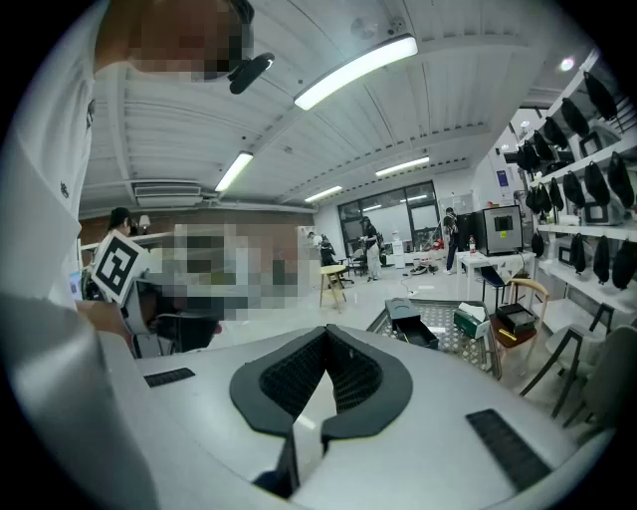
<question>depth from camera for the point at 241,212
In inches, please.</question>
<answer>Approximately 139.1in.</answer>
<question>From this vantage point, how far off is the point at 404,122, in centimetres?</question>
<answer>Close to 178.8cm.</answer>
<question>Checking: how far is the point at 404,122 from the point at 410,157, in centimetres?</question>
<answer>Around 137.0cm, point to point.</answer>
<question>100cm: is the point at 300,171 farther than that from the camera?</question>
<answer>Yes</answer>
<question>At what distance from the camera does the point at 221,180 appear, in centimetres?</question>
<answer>203.2cm or so.</answer>
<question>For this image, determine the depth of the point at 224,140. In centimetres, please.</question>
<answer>It's 159.8cm away.</answer>
